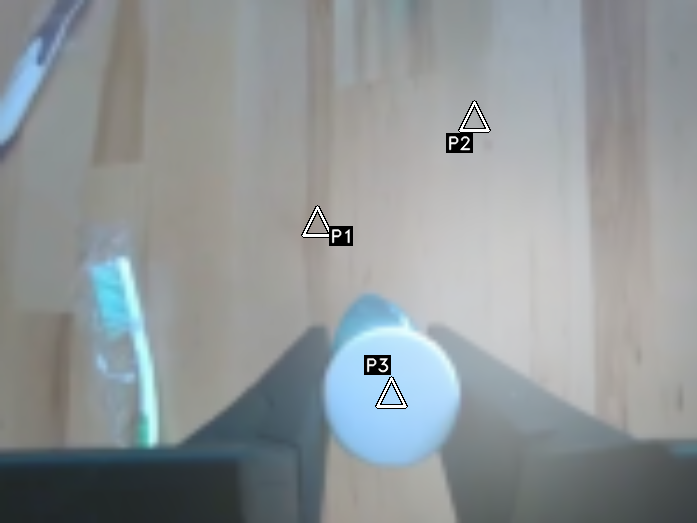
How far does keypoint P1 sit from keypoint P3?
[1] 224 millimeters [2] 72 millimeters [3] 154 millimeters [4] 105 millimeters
[4]
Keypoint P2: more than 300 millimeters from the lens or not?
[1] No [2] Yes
[1]
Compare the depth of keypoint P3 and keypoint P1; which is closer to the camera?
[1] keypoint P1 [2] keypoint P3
[2]
